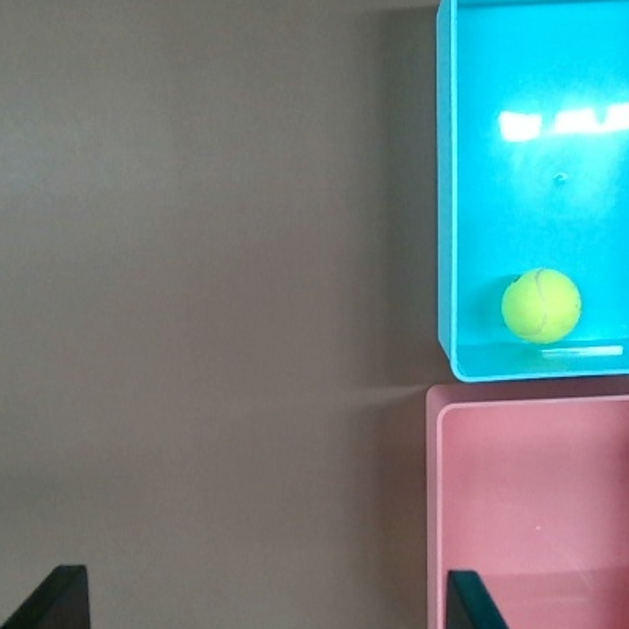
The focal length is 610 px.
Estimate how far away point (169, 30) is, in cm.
52.6
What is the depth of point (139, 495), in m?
0.608
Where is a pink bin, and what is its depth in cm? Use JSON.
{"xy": [580, 505], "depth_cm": 60.9}
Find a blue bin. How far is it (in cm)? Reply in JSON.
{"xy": [609, 107], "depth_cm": 54.2}
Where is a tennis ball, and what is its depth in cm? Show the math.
Pixel: (541, 303)
Endpoints: (515, 333), (569, 279)
Span in pixels = sqrt((569 - 515)**2 + (333 - 279)**2) = 76 px
Actual span ~ 6.5 cm
Depth = focal length * actual span / span in pixels = 610 * 6.5 / 76 = 52.2 cm
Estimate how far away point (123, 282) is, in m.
0.567
